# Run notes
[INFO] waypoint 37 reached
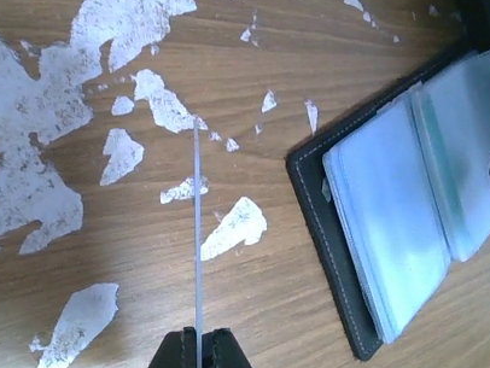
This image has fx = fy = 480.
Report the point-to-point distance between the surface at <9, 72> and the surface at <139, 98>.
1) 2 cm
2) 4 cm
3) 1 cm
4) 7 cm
2
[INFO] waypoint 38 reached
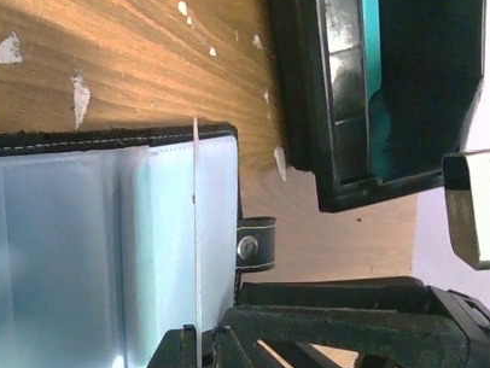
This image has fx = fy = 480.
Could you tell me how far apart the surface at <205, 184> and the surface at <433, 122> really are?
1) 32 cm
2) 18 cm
2
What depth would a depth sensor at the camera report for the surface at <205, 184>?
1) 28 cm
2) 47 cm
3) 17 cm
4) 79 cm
3
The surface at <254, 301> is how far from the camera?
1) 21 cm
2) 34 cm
1
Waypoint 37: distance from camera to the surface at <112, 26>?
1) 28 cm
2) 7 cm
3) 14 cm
3
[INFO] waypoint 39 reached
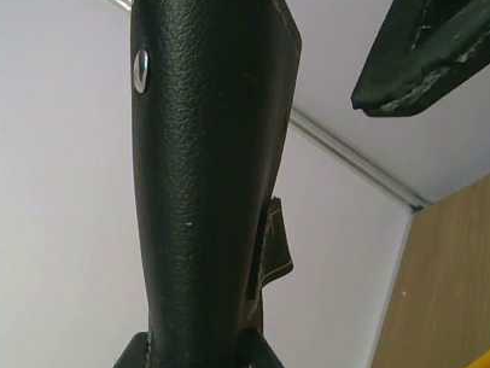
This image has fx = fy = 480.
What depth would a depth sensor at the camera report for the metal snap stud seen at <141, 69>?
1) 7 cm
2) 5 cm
1
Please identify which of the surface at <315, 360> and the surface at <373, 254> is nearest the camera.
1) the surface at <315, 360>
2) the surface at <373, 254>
1
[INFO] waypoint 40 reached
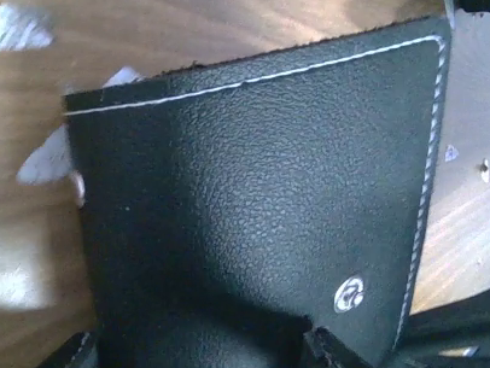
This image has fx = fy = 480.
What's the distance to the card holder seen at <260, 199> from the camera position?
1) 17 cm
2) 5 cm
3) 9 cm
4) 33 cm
3
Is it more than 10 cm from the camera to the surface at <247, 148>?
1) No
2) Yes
1
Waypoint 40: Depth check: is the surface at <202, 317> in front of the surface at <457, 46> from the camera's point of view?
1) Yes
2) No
1
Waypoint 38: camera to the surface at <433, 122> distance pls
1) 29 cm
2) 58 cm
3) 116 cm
1
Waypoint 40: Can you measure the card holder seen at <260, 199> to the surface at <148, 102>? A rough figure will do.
3 cm.
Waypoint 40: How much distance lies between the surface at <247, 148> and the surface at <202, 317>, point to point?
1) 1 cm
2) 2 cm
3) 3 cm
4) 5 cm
3
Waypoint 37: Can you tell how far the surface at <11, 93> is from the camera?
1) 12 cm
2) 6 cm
1
